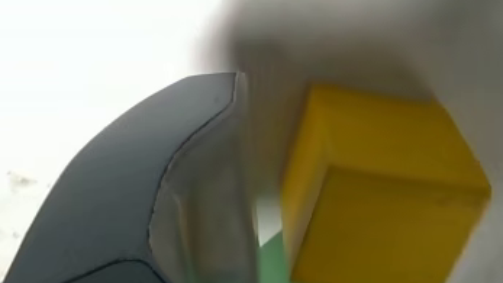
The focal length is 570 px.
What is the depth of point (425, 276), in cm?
14.4
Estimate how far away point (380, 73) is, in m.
0.16
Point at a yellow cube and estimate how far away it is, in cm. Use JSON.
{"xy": [383, 193], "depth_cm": 13.0}
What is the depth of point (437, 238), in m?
0.14
